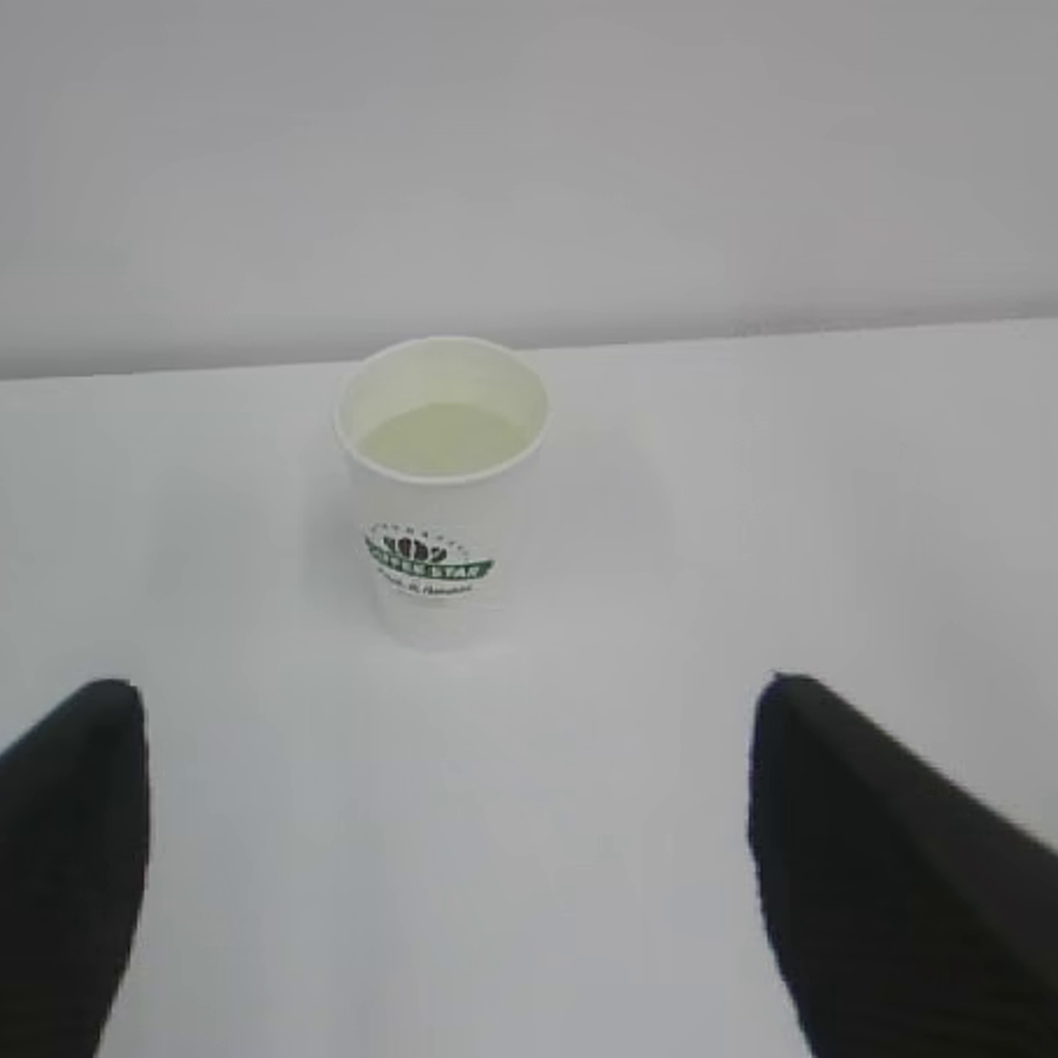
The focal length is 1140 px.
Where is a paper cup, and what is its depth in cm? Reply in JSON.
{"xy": [440, 494], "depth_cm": 40.5}
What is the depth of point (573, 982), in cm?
38.0
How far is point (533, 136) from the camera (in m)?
0.583
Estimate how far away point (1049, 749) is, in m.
0.443
